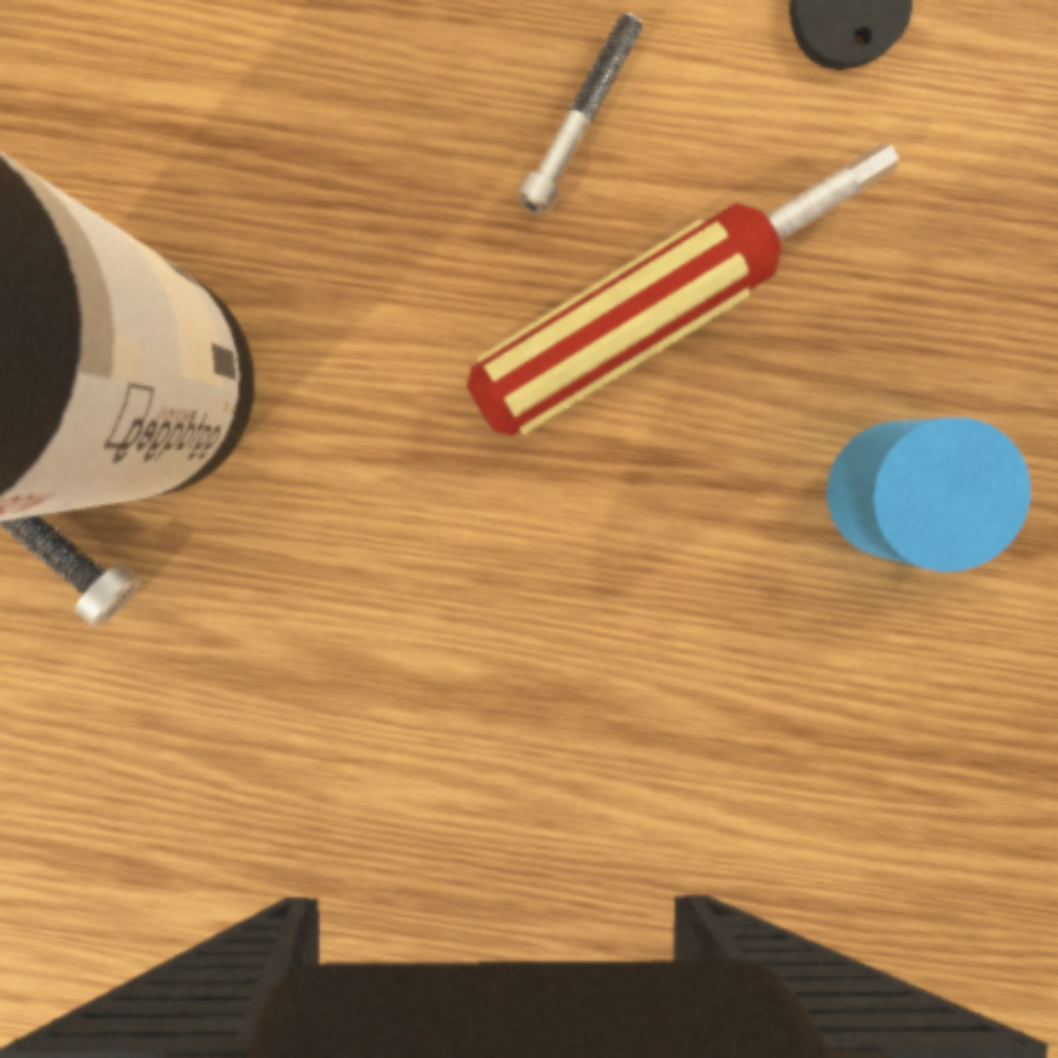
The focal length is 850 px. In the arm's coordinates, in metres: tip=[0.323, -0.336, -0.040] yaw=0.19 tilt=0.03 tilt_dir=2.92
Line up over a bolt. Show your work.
Bolt: pixel (76, 569)
Going straight down, the gripper lands at: (485, 791)
Offset right in the picture ≈ -0.092 m
Offset up in the picture ≈ 0.056 m
Picture right, in the arm's axes = (cos(yaw), sin(yaw)) = (cos(0.19), sin(0.19)) = (0.982, 0.189)
Picture up, in the arm's axes = (-sin(yaw), cos(yaw)) = (-0.189, 0.982)
Move = offset right × picture right + offset up × picture up = -0.092 × (0.982, 0.189) + 0.056 × (-0.189, 0.982) = (-0.101, 0.038) m
New position = tip + move = (0.323, -0.336) + (-0.101, 0.038) = (0.222, -0.298) m
Distance to move = √((-0.101)² + 0.038²) = 0.108 m
Lined up before the move (within 0.02 m)? 0.108 ≥ 0.02, so no
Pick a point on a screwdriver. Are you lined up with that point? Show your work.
Screwdriver: pixel (651, 303)
Going straight down, the gripper lands at: (485, 791)
Offset right in the picture ≈ 0.034 m
Offset up in the picture ≈ 0.112 m
Picture right, in the arm's axes = (cos(yaw), sin(yaw)) = (cos(0.19), sin(0.19)) = (0.982, 0.189)
Picture up, in the arm's axes = (-sin(yaw), cos(yaw)) = (-0.189, 0.982)
Move = offset right × picture right + offset up × picture up = 0.034 × (0.982, 0.189) + 0.112 × (-0.189, 0.982) = (0.012, 0.116) m
New position = tip + move = (0.323, -0.336) + (0.012, 0.116) = (0.335, -0.220) m
Distance to move = √(0.012² + 0.116²) = 0.117 m
Lined up (within 0.02 m)? 0.117 ≥ 0.02, so no
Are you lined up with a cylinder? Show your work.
Cylinder: pixel (931, 492)
Going straight down, the gripper lands at: (485, 791)
Offset right in the picture ≈ 0.090 m
Offset up in the picture ≈ 0.073 m
Picture right, in the arm's axes = (cos(yaw), sin(yaw)) = (cos(0.19), sin(0.19)) = (0.982, 0.189)
Picture up, in the arm's axes = (-sin(yaw), cos(yaw)) = (-0.189, 0.982)
Move = offset right × picture right + offset up × picture up = 0.090 × (0.982, 0.189) + 0.073 × (-0.189, 0.982) = (0.075, 0.089) m
New position = tip + move = (0.323, -0.336) + (0.075, 0.089) = (0.398, -0.247) m
Distance to move = √(0.075² + 0.089²) = 0.116 m
Lined up (within 0.02 m)? 0.116 ≥ 0.02, so no
